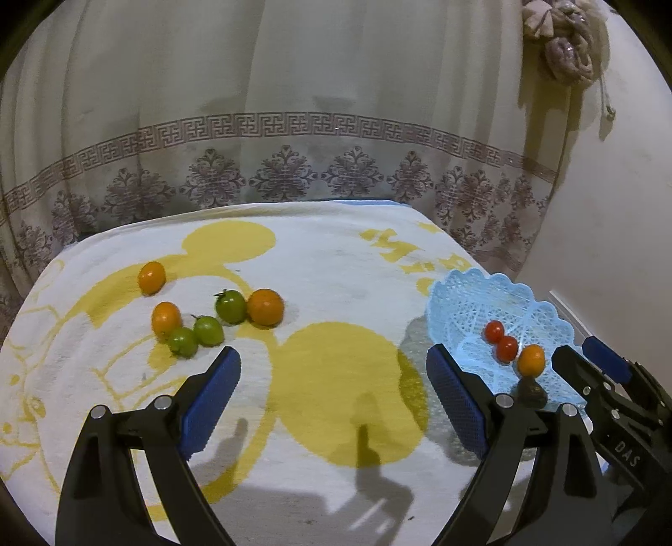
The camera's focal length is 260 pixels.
If the robot picked up the cloth at pixel (334, 442) and carried it over to the green tomato at pixel (229, 305), would it move up or down in the image?
(a) down
(b) up
Answer: (b) up
Is the orange fruit at pixel (264, 304) less than 0.07 m wide?
(a) No
(b) Yes
Answer: (b) Yes
To get to the cloth at pixel (334, 442) in this view, which way must the green tomato at pixel (229, 305) slide, left or right?
(a) right
(b) left
Answer: (a) right
Direction check: does moving the orange fruit at pixel (264, 304) to the red tomato at pixel (493, 332) mean going left or right in the image?
(a) right
(b) left
Answer: (a) right
